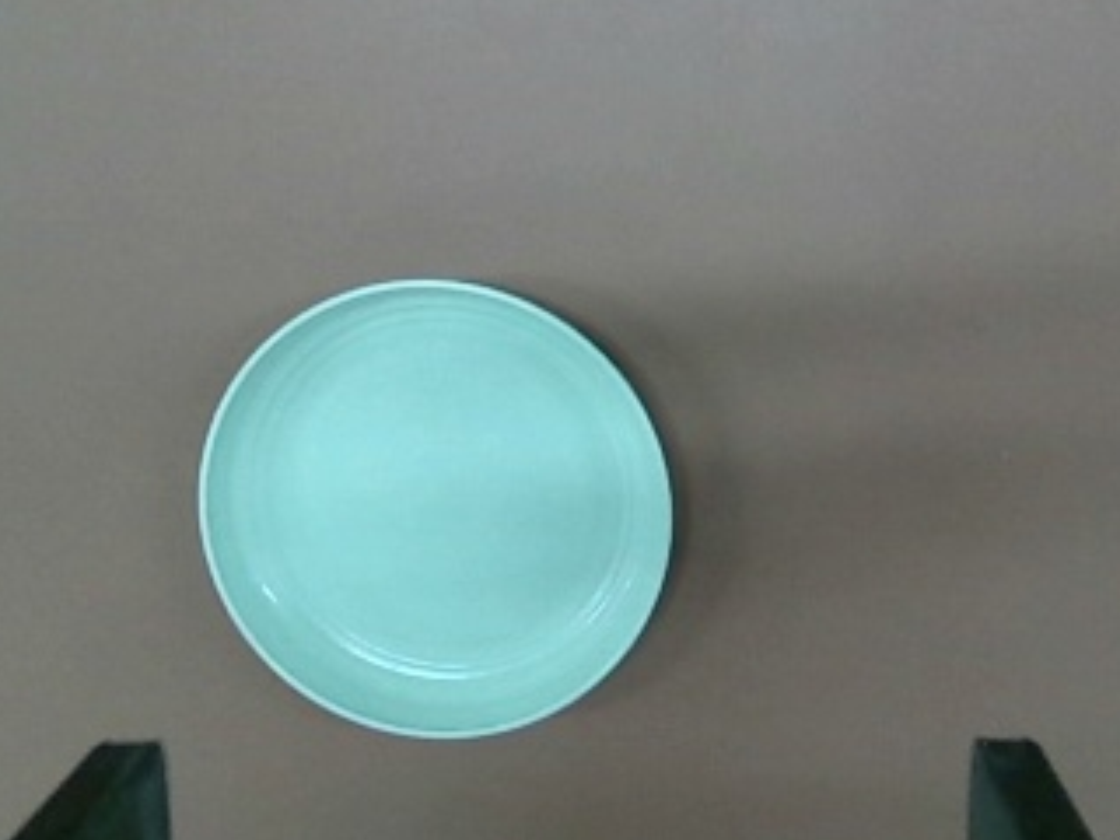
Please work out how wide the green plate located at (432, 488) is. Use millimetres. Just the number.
197
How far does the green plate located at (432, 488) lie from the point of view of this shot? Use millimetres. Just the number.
581
